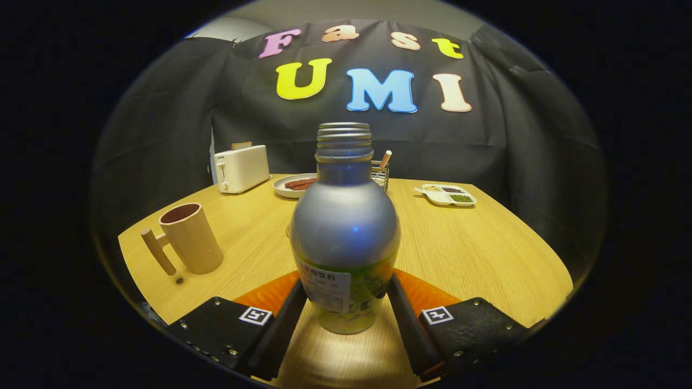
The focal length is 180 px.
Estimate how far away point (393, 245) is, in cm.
9.2
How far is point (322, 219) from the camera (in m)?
0.08
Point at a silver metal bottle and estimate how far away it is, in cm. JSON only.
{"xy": [344, 234], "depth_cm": 8.0}
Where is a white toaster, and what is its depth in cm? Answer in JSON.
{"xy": [241, 163], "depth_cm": 51.3}
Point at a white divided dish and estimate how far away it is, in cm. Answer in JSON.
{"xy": [438, 196], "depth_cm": 42.3}
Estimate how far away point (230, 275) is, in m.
0.19
